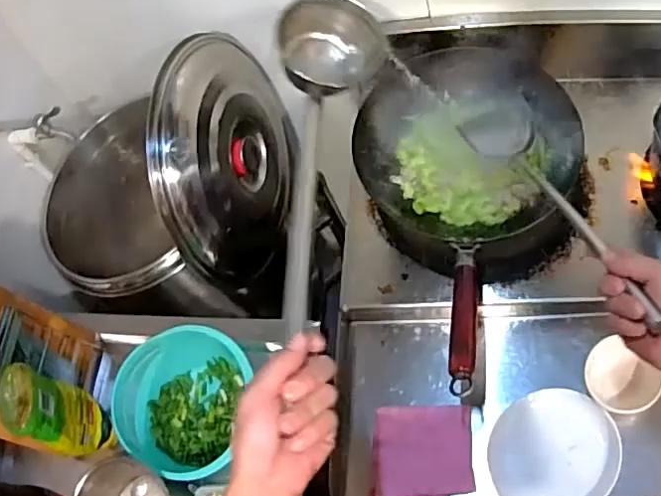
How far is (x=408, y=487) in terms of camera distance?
0.789 m

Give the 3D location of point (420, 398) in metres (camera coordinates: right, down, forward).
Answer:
(0.128, 0.221, 0.870)

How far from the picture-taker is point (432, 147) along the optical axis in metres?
0.922

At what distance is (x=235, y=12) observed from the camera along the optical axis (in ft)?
3.283

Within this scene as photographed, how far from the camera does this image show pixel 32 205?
1.126 m

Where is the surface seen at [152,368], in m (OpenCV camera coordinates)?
(-0.264, 0.174, 0.858)

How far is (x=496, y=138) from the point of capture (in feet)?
2.695

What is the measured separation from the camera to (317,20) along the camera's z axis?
744mm

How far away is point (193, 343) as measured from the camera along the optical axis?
881 mm

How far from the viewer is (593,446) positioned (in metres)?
0.761

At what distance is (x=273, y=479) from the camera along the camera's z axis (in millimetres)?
447
